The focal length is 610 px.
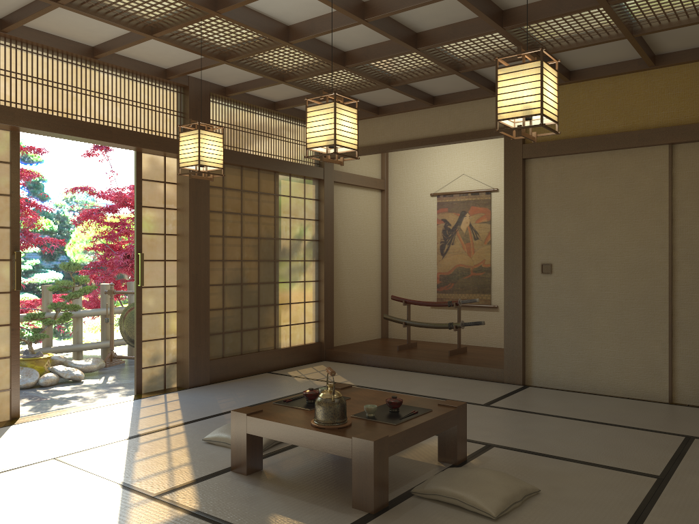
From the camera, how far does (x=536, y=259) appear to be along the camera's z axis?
233 inches

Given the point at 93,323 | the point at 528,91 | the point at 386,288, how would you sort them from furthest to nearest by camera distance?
the point at 93,323 > the point at 386,288 > the point at 528,91

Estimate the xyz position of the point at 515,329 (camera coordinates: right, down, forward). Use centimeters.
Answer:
(163, 67, 597)

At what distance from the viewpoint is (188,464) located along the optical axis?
142 inches

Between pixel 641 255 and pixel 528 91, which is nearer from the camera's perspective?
pixel 528 91

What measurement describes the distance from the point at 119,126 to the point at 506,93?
12.3 ft

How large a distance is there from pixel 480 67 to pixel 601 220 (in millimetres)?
1778

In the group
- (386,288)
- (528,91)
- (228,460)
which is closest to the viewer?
(528,91)

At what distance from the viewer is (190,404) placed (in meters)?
5.10

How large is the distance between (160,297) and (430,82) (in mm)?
3364

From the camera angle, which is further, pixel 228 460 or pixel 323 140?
pixel 228 460

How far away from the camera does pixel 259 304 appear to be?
6.66 meters

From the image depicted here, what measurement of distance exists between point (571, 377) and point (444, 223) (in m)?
2.93

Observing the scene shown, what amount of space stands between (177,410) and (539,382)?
3400mm

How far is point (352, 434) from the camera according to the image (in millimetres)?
3041

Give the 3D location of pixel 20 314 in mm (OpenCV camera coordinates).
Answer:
(-3884, 625, 7154)

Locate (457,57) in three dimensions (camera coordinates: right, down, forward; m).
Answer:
(0.94, -1.78, 5.28)

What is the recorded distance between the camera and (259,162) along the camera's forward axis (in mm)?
6549

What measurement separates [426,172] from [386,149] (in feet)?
4.69

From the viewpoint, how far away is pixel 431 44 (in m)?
4.74

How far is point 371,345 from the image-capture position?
7792 mm

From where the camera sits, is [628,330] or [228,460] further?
[628,330]

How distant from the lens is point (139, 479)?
336 centimetres
